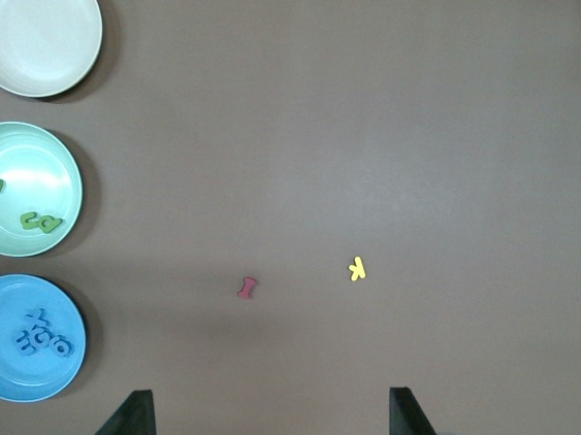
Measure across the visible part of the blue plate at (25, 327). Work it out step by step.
Actual size ≈ 19.6 cm
Edges: (26, 275), (26, 401)
Size in pixels = 401 - 275 = 126 px
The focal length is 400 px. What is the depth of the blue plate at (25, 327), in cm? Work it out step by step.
Distance = focal length · actual size / size in pixels = 400 · 19.6 / 126 = 62.2 cm
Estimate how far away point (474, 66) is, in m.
0.584
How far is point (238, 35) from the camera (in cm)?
58.9
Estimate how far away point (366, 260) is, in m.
0.607
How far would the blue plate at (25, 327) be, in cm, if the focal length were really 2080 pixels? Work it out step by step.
Distance = focal length · actual size / size in pixels = 2080 · 19.6 / 126 = 323.6 cm
